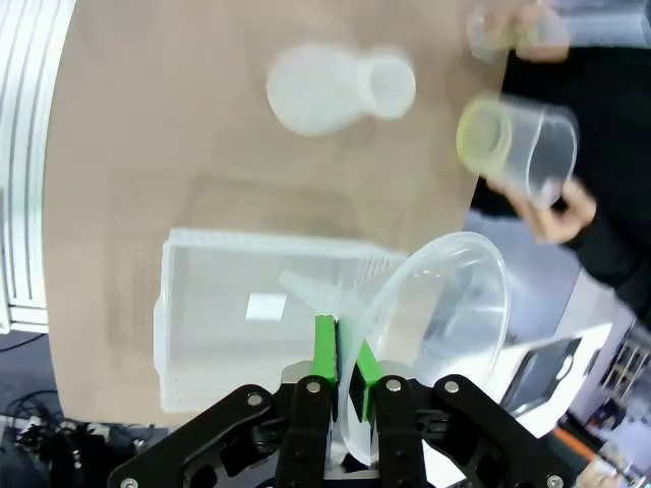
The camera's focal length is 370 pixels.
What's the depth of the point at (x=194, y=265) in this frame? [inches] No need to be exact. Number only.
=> 16
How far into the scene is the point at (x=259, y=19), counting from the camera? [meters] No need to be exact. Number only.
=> 0.34
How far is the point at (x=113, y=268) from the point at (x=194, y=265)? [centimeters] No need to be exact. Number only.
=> 10
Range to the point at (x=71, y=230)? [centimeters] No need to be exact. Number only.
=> 33
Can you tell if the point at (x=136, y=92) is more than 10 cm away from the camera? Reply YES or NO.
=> YES
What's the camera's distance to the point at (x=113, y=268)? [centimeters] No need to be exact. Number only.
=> 37
